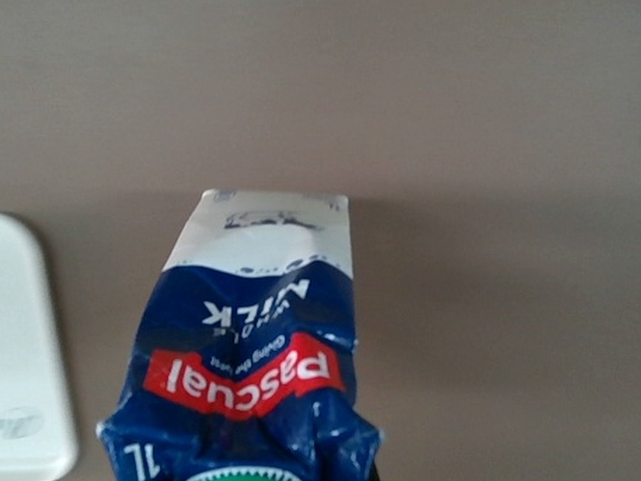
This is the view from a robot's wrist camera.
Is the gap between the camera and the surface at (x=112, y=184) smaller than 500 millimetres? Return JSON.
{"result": true}
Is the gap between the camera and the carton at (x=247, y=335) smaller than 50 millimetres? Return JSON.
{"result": false}
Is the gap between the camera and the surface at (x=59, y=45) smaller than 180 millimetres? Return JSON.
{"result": false}
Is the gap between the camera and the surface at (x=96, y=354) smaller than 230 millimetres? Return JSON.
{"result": false}
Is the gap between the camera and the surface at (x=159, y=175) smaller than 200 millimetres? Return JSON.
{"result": false}
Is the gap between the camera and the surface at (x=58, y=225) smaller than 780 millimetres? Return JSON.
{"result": true}
